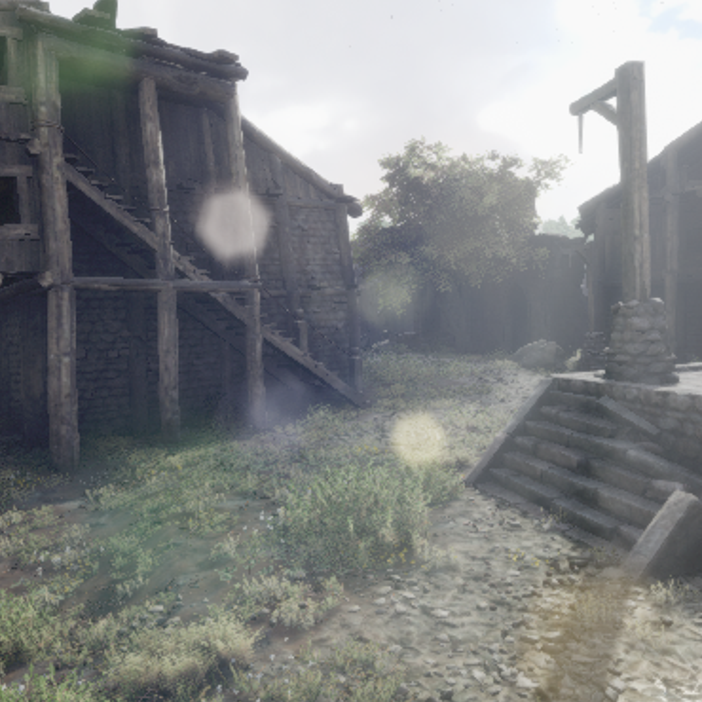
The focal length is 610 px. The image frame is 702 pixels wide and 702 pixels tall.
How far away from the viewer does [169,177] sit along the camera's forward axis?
16559 millimetres

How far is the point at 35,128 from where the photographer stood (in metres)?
12.5

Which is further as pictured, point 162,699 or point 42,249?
point 42,249

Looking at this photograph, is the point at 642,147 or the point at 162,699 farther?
the point at 642,147

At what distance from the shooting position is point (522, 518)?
8.01 metres

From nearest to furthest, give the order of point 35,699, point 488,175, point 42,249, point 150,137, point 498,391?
point 35,699
point 42,249
point 150,137
point 498,391
point 488,175

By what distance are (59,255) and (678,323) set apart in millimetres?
24767

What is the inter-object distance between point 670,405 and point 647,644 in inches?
140

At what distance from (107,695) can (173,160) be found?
14739 mm

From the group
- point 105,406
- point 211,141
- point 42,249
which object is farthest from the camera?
point 211,141

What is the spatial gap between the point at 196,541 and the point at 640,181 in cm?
823

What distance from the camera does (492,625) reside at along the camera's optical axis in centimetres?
533

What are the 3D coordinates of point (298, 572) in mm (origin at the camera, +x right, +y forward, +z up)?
(-561, 6456, -2343)

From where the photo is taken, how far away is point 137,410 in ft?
51.7

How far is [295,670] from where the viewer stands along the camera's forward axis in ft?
15.5

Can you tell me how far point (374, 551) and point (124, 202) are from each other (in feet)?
40.8

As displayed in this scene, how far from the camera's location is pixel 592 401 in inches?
350

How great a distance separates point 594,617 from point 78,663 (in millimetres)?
4656

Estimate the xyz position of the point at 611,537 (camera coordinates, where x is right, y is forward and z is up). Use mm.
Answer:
(2966, 6997, -2125)

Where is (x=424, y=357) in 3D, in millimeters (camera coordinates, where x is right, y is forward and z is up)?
(3533, 29719, -302)

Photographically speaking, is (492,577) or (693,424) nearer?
(492,577)

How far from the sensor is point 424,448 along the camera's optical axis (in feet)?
41.0

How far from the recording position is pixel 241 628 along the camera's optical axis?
494 cm
